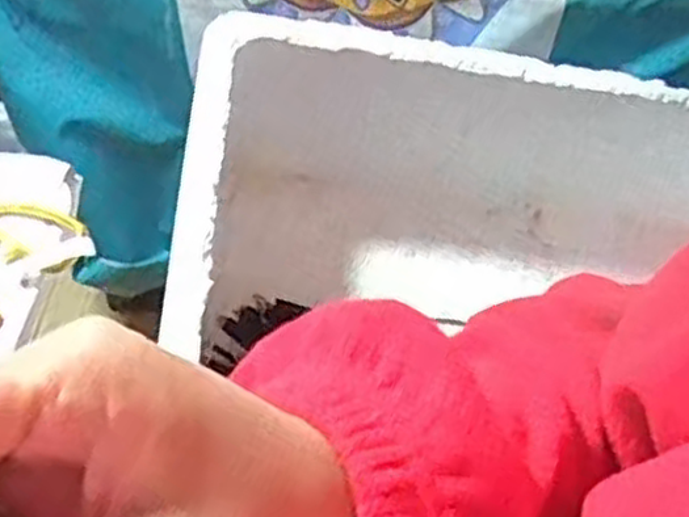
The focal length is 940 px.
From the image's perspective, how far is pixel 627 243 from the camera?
0.867 m

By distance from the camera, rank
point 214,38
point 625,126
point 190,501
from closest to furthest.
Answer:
point 190,501 < point 214,38 < point 625,126

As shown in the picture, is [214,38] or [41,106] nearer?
[214,38]

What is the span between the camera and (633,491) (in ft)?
0.918

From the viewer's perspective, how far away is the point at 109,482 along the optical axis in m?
0.206

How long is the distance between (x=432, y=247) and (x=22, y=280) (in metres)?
0.415

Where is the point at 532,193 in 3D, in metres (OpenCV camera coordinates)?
(0.167, -0.058, 0.829)

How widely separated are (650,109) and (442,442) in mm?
545

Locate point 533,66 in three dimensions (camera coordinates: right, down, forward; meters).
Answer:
(0.141, -0.143, 0.689)

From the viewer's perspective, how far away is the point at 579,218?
847 mm

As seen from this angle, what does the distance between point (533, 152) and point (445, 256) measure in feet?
0.443

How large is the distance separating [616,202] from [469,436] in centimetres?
61.9

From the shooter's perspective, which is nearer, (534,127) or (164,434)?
(164,434)

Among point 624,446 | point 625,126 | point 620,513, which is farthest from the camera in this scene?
point 625,126

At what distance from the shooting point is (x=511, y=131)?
2.475 ft

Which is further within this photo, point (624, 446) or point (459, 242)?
point (459, 242)

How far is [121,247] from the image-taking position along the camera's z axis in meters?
0.961

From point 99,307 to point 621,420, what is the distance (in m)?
0.909

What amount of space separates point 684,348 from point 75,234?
35.6 centimetres

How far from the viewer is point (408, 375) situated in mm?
261

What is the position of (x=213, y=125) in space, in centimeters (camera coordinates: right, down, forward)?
(-8.8, -9.0, 63.3)

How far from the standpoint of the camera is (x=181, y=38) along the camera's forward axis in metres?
0.808

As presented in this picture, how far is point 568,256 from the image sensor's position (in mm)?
884
